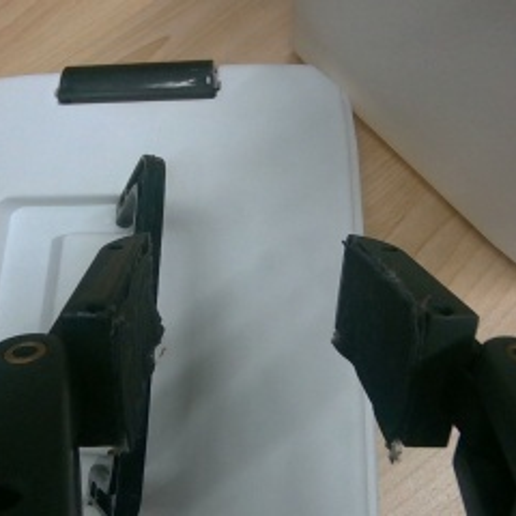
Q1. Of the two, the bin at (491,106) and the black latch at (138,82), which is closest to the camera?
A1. the bin

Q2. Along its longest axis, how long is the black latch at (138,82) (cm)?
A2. 6.8 centimetres

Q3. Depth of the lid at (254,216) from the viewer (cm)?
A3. 17.8 centimetres

